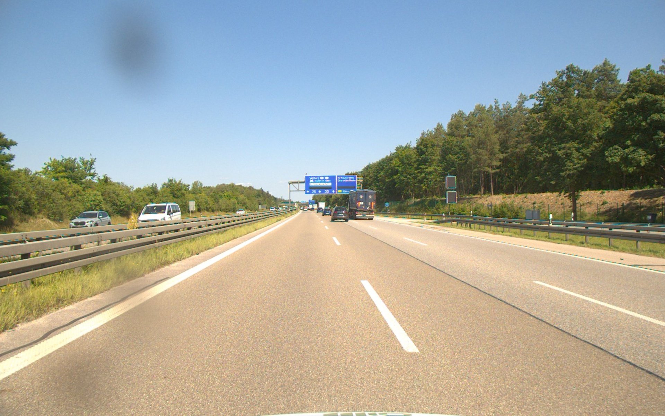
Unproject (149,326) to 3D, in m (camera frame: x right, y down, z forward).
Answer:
(-2.41, 1.49, 7.18)

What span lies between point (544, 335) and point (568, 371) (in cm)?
161

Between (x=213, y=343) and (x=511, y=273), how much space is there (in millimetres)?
8746

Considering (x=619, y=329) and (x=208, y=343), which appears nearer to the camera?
(x=208, y=343)

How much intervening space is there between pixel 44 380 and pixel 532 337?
5188mm

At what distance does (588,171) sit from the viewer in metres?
57.2

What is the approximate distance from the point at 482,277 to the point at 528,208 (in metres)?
67.4

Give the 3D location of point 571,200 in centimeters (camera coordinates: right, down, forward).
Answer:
(2517, -46, 6028)

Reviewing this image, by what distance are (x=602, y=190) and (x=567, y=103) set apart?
1618 cm

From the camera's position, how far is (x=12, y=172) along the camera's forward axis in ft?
198

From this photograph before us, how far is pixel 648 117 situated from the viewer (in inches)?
1892

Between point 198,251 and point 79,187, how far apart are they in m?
64.1

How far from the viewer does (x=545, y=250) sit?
2058cm

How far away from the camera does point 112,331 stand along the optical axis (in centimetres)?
686

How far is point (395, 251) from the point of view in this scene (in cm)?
1943

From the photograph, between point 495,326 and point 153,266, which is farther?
point 153,266

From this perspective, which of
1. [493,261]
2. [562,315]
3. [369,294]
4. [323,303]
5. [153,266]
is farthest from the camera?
[493,261]

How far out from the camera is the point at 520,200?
262 ft

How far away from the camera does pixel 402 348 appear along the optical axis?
6.05 m

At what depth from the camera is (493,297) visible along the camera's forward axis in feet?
31.6

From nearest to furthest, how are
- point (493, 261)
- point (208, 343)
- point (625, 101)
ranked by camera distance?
point (208, 343) < point (493, 261) < point (625, 101)

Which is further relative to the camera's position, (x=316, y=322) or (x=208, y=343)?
(x=316, y=322)

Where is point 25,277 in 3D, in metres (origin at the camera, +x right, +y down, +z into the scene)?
(-4.69, 1.04, 8.39)
